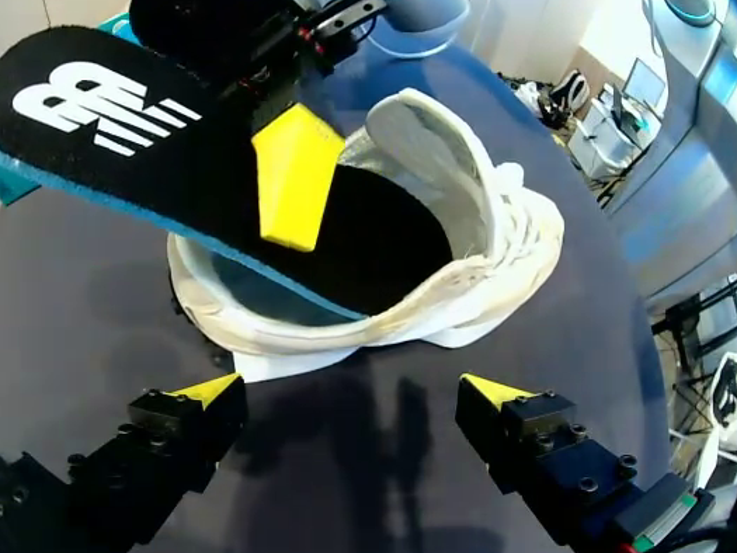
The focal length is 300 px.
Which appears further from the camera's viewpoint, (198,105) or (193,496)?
(193,496)

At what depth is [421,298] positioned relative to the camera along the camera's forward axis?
0.119m

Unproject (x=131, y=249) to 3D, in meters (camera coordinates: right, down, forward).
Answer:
(-0.217, -0.023, 0.208)

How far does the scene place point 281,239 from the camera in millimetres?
80

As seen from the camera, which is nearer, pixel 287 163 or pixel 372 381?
pixel 287 163

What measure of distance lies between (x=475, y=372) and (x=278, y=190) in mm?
194

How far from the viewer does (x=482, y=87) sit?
1.334ft

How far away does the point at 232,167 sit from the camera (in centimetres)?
7.7

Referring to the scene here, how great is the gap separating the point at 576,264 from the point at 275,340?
0.308 meters

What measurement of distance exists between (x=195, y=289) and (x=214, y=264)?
0.013 metres

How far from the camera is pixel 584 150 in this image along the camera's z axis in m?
1.566

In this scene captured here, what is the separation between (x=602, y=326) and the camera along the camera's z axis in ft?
0.788

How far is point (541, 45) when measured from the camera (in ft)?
5.307

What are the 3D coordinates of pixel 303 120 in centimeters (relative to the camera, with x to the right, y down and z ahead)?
(-1.9, -4.6, 7.7)

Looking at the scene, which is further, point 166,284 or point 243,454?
point 166,284

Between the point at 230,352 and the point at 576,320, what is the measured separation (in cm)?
30.6

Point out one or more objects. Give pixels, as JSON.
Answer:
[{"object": "shoe", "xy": [469, 244]}]

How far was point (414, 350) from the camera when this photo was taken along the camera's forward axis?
210mm
